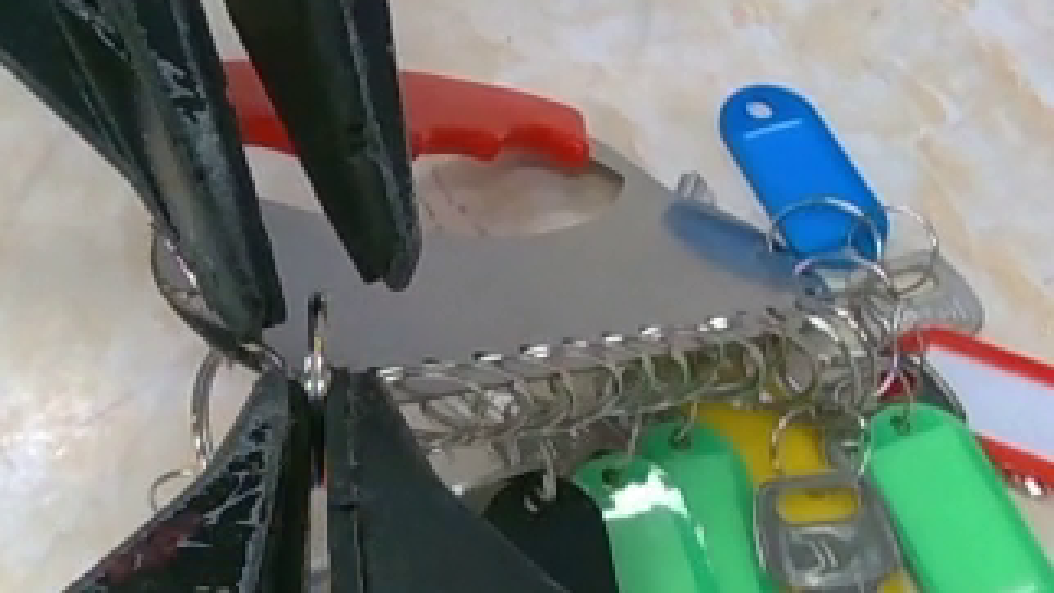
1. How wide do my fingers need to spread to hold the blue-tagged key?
0.020 m
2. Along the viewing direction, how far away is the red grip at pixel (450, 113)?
0.261 m
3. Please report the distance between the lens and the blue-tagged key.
0.256 m
